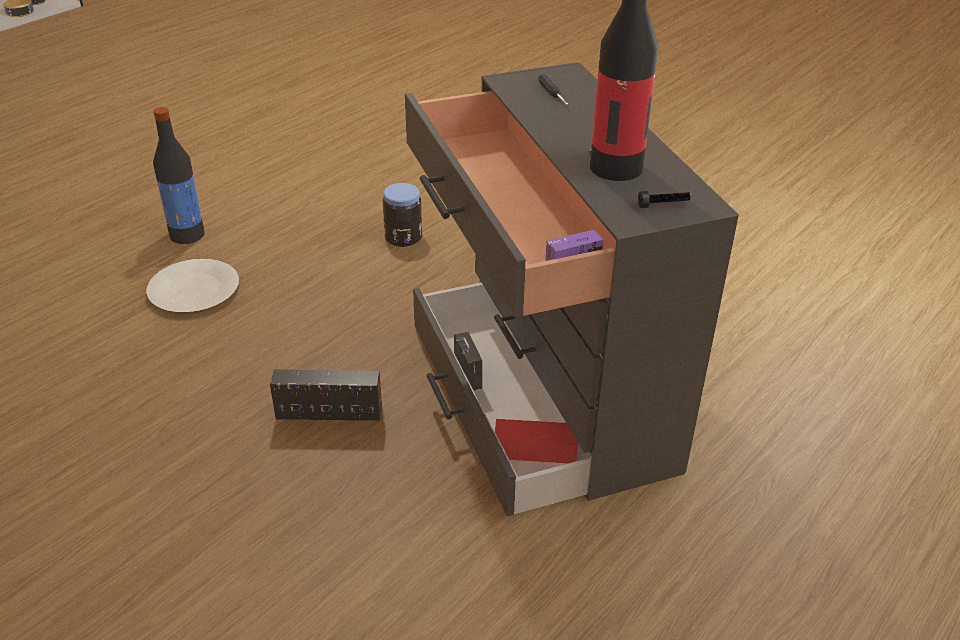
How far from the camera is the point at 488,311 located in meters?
1.936

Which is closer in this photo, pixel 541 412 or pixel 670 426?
pixel 670 426

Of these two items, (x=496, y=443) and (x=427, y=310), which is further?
(x=427, y=310)

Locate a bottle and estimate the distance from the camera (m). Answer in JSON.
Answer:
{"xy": [176, 184], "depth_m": 2.042}

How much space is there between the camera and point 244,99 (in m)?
2.691

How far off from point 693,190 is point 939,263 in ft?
3.354

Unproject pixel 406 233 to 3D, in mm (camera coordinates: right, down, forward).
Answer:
(-159, -187, 2106)

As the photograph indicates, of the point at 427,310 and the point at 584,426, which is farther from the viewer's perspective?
the point at 427,310

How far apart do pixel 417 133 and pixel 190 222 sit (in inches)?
29.67

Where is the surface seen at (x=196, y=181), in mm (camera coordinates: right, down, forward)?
(-682, -333, 2343)

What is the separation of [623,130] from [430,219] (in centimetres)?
94.9

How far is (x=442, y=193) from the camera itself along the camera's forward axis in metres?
1.503

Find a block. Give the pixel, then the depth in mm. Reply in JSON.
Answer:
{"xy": [537, 441], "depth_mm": 1598}

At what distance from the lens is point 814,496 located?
158.0 cm

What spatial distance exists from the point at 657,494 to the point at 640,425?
152 millimetres

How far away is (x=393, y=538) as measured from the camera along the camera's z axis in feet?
4.940

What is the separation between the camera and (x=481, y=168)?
159.0 cm

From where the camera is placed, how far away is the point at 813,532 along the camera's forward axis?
152.2 cm

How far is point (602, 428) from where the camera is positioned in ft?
4.828
